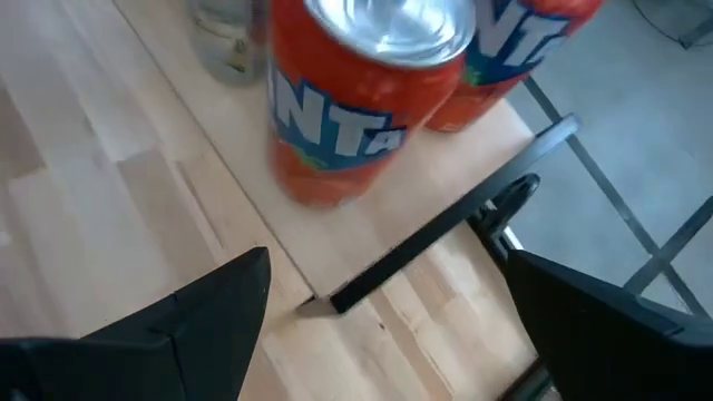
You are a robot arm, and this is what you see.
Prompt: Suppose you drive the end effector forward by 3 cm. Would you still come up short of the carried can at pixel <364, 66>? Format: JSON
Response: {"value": false}

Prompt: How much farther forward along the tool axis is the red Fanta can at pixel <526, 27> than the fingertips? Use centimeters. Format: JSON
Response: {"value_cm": 7.3}

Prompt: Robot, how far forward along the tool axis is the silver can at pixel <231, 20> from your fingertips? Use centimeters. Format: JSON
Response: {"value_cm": 9.1}

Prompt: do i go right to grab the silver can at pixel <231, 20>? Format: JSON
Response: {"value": false}

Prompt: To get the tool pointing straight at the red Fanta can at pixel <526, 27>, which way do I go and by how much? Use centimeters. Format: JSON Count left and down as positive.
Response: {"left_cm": -5.9, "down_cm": -7.1}

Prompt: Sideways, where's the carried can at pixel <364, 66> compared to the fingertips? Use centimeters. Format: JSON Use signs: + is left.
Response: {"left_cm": 1.0}

